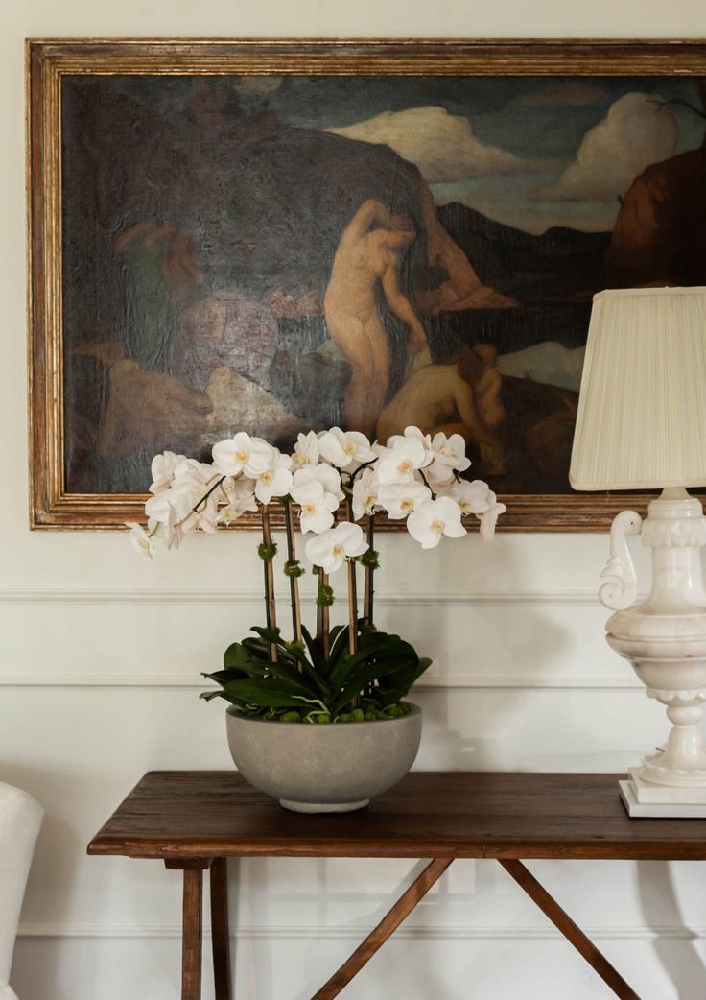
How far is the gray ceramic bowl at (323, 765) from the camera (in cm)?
183.8
